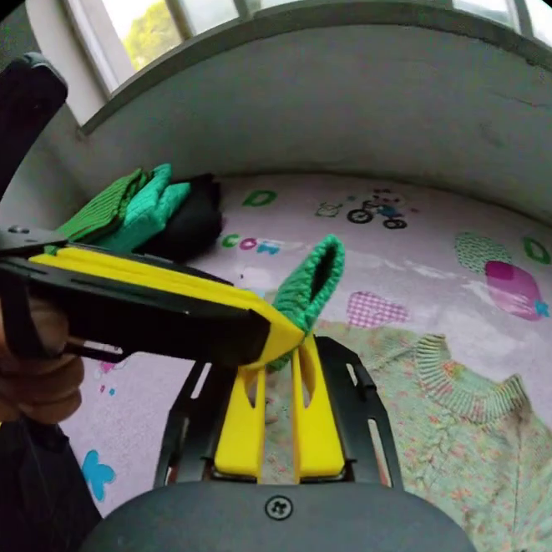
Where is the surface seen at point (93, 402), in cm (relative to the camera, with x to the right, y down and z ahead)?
(-33.4, 20.9, 30.2)

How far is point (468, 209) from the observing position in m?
0.415

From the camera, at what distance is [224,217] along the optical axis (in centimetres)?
55.3

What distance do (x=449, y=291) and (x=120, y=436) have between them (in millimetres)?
551

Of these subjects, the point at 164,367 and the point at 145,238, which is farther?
the point at 145,238

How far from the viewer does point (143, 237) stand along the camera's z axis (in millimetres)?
412

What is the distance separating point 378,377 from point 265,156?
0.610m

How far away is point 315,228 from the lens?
0.449m

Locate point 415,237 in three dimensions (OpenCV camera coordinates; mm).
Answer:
(249, -79, 383)

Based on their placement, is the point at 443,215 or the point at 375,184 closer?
the point at 443,215

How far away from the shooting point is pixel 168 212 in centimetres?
44.2

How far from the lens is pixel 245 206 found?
1.851 ft

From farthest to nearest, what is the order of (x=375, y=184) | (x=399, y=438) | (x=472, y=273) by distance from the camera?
(x=375, y=184)
(x=472, y=273)
(x=399, y=438)

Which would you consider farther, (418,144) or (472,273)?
(418,144)

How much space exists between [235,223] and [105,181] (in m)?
0.795

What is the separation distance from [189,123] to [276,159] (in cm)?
28.0

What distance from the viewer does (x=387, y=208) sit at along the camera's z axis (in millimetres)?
452

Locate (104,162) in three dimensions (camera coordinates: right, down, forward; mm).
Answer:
(-677, -494, 760)

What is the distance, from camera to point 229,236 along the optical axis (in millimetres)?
495

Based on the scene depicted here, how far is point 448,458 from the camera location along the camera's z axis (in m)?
0.153

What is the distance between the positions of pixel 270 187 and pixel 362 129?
26.8 cm

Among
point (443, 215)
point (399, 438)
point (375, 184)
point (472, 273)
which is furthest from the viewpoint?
point (375, 184)

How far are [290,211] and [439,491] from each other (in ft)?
1.737
